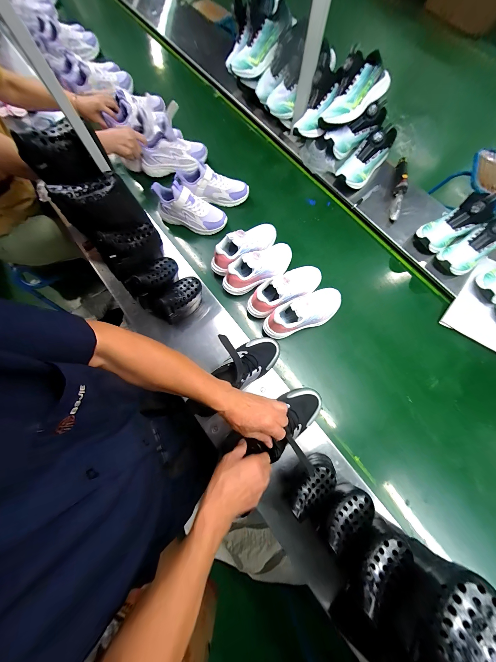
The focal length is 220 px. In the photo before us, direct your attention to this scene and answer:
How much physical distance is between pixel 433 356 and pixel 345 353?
0.837 feet

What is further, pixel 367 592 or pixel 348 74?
pixel 348 74

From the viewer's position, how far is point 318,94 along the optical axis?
67.2 cm

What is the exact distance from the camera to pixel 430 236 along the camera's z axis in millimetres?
644

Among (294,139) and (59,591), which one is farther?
(294,139)

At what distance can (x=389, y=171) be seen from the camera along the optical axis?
0.752 metres

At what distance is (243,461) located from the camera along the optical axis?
0.385m

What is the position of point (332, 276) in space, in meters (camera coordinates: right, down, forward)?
(0.271, -0.175, 0.713)

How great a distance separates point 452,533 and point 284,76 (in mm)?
1354

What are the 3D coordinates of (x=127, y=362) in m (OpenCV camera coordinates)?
(-0.169, 0.043, 0.311)

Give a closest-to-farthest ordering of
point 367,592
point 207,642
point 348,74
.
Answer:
point 367,592
point 348,74
point 207,642

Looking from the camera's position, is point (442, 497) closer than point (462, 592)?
No

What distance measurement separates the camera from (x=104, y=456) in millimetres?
257

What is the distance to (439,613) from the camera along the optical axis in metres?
0.307

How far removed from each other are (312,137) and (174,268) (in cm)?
63.2

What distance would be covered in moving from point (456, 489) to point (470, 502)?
0.131 ft

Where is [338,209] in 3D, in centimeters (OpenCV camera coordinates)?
(31.4, -42.0, 77.1)

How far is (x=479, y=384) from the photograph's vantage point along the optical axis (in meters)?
0.620

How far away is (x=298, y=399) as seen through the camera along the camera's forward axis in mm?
522

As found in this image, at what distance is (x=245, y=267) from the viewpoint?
652 mm

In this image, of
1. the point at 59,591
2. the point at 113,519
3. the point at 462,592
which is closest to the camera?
the point at 59,591

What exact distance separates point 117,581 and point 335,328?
625mm

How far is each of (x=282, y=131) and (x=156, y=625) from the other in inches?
50.12
